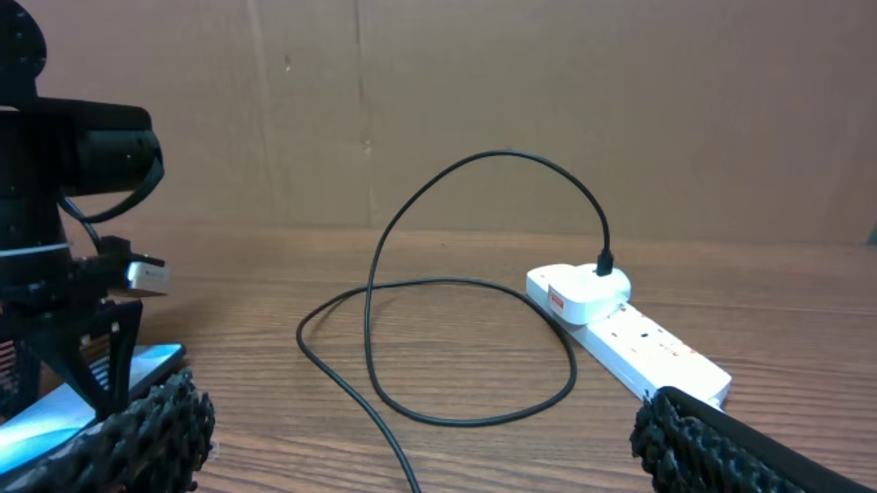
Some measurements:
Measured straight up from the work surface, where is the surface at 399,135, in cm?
13.3 cm

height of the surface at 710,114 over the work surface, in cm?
16.3 cm

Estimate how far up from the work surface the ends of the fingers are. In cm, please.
18.6 cm

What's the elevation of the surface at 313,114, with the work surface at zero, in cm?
16.0 cm

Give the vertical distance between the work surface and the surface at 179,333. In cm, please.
0.0 cm

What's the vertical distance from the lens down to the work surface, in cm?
25.8 cm

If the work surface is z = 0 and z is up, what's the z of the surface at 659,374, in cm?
2.6 cm

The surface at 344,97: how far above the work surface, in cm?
18.2 cm

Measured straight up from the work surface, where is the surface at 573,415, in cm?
0.0 cm

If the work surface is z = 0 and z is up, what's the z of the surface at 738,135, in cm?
13.9 cm

